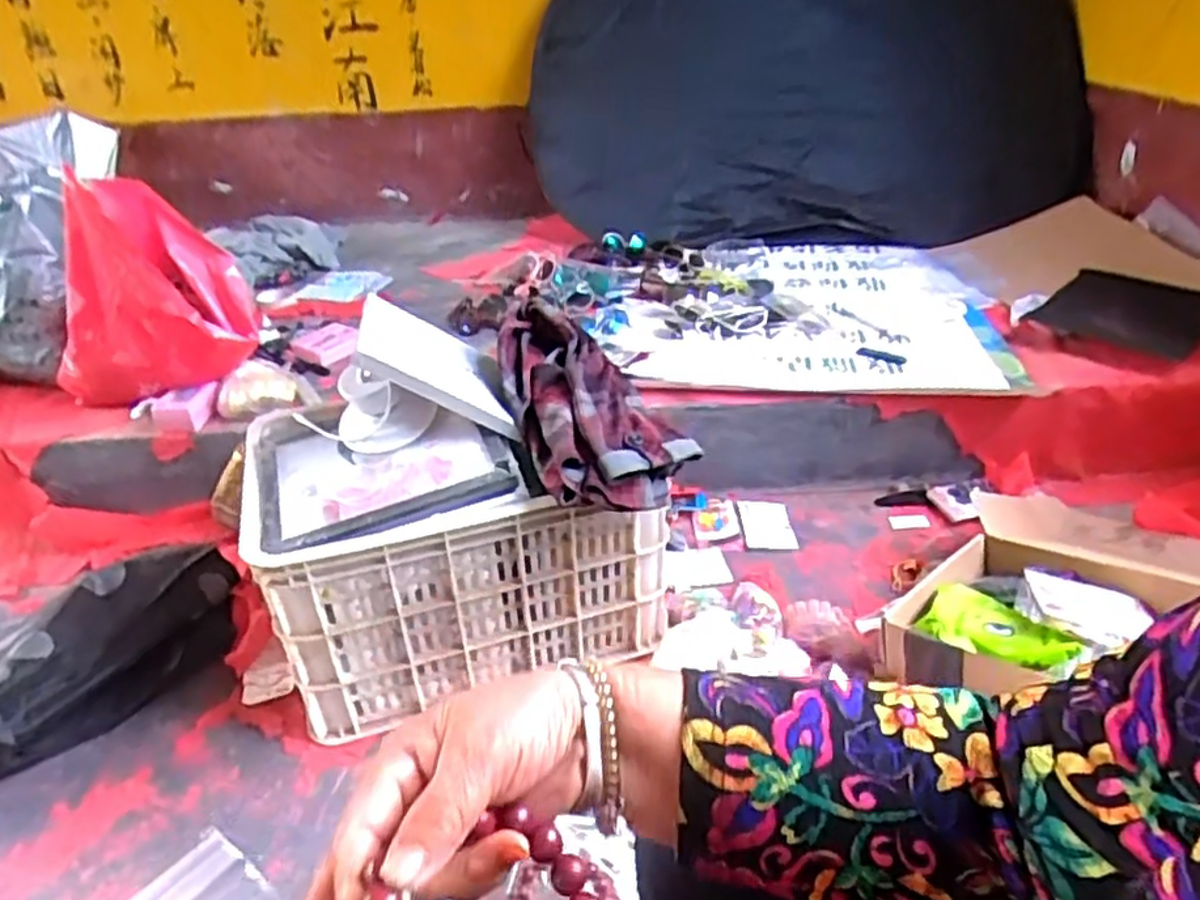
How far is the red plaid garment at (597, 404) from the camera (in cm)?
99.0
